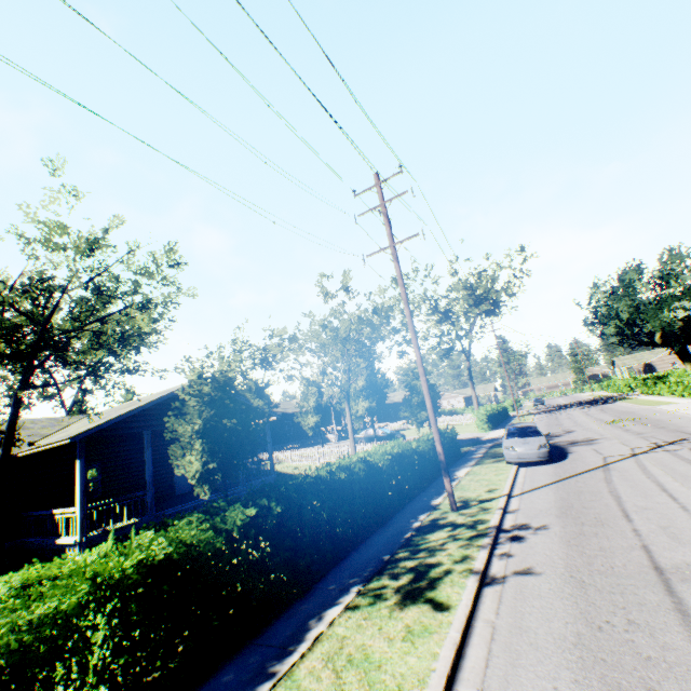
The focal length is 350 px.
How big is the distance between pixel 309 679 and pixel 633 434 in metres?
20.6

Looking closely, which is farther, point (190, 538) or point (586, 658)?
point (190, 538)

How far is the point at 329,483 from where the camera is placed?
8867mm

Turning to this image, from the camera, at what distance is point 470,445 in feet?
83.7

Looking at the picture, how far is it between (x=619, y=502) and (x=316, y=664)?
8.51m

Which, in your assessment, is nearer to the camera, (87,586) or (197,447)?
(87,586)

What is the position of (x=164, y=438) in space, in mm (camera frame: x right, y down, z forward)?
(-10796, 5575, 20625)

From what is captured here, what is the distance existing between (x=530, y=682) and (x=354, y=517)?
6.00 meters

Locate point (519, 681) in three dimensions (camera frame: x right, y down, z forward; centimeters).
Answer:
(201, 387, 397)

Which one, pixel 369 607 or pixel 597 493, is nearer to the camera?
pixel 369 607

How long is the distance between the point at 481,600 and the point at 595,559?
2.42 meters

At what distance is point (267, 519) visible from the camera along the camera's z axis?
27.1ft

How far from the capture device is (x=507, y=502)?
10672 mm

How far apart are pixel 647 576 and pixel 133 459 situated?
21.2 meters

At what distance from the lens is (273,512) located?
7.12 metres

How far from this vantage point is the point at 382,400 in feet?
92.8

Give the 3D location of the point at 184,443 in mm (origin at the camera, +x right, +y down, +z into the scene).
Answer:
(-5749, 3480, 12305)

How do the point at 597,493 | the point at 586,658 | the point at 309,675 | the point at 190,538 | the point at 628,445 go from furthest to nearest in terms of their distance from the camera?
the point at 628,445 > the point at 597,493 > the point at 190,538 > the point at 309,675 > the point at 586,658

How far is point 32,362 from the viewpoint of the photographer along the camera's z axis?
765 cm

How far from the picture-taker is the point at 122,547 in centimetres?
496

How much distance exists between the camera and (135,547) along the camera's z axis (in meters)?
4.80

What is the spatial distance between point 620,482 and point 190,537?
12.0 metres

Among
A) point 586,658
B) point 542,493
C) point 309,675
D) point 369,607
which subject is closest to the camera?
point 586,658
